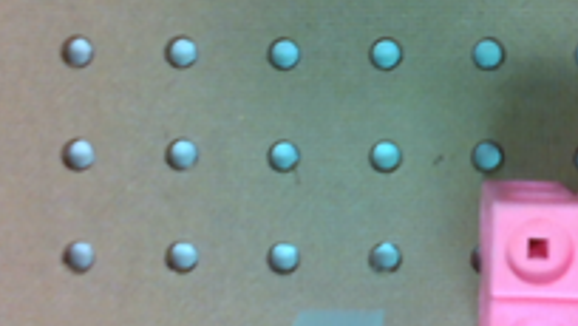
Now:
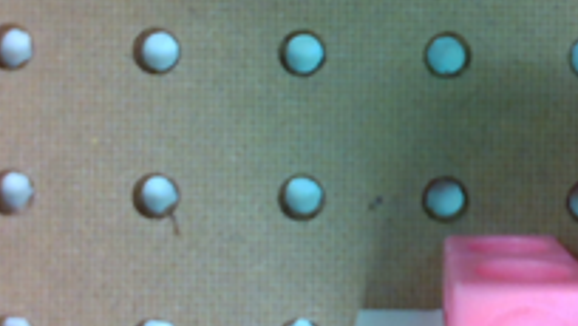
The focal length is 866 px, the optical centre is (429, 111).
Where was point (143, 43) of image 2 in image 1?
[273, 49]
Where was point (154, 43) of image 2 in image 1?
[281, 48]
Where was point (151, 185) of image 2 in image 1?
[279, 148]
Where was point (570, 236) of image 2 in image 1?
[577, 182]
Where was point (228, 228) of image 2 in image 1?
[334, 178]
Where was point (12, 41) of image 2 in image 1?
[181, 47]
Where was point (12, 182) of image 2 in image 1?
[182, 147]
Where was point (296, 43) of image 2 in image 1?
[380, 47]
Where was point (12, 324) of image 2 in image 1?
[181, 248]
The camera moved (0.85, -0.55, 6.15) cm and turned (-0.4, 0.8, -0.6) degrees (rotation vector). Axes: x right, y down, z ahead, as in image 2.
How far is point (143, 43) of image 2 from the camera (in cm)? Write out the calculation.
Match in image 1: (273, 49)
Lens distortion: small
With the camera's turn undone = (273, 49) rotated by (0.4, -0.8, 0.6) degrees = (261, 41)
Shift in x = 261 − 143 = 118 px
Pixels from centre = 261 − 429 = -168 px
Depth = (focal length × move right − pixels from centre × move ahead) / shift = (866 × 0.85 − (-168) × 6.15) / 118 = (736.1 − (-1033.2)) / 118 = 1769.3 / 118 = 15.0 cm
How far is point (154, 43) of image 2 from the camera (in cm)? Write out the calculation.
Match in image 1: (281, 48)
Lens distortion: small
With the camera's turn undone = (281, 48) rotated by (0.4, -0.8, 0.6) degrees = (269, 40)
Shift in x = 269 − 154 = 115 px
Pixels from centre = 269 − 429 = -160 px
Depth = (focal length × move right − pixels from centre × move ahead) / shift = (866 × 0.85 − (-160) × 6.15) / 115 = (736.1 − (-984)) / 115 = 1720.1 / 115 = 15.0 cm
